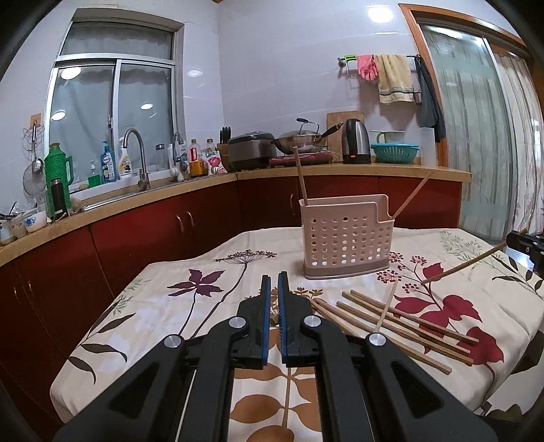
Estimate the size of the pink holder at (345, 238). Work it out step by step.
Real size: about 16.0 cm
Opposite edges: (345, 196), (351, 276)
Apparent size = sqrt((351 - 345)^2 + (276 - 196)^2) = 80 px
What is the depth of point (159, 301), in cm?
35.4
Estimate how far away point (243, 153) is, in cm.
117.8
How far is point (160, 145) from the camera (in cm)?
124.4
